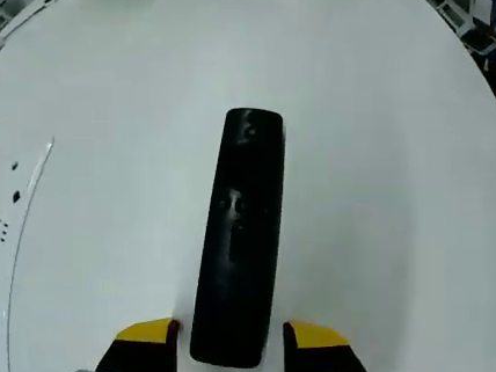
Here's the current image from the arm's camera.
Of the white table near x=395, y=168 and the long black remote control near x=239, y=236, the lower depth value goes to the long black remote control.
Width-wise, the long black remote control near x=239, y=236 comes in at 4.1 cm.
